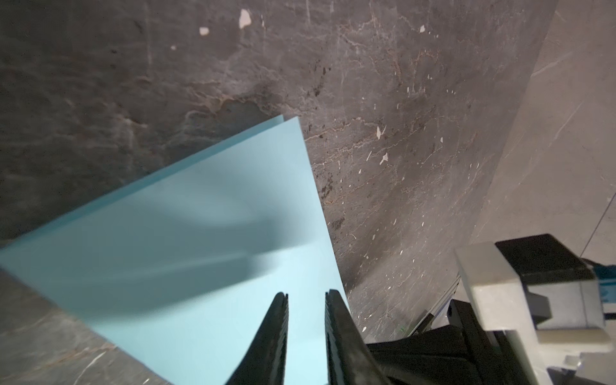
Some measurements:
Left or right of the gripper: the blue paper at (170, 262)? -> left
